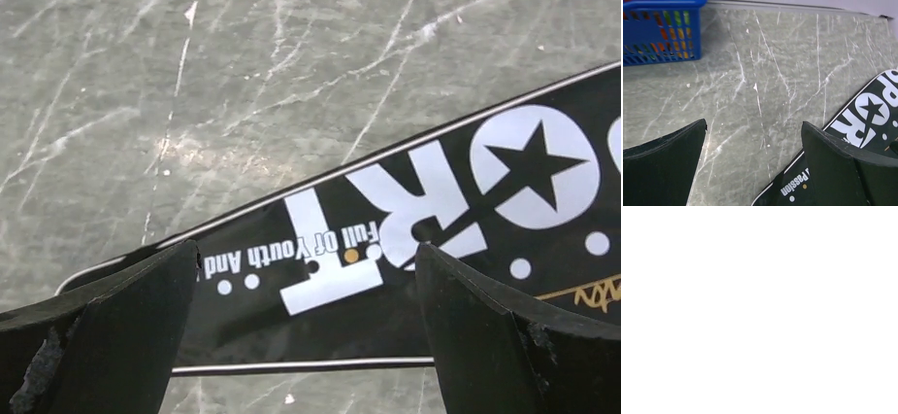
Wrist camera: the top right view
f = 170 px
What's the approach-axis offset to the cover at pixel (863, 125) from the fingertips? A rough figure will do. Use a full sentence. The axial distance from the jaws to the cover at pixel (863, 125) is 17 centimetres.
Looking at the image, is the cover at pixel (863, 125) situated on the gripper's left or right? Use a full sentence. To line up with the cover at pixel (863, 125), the gripper must shift right.
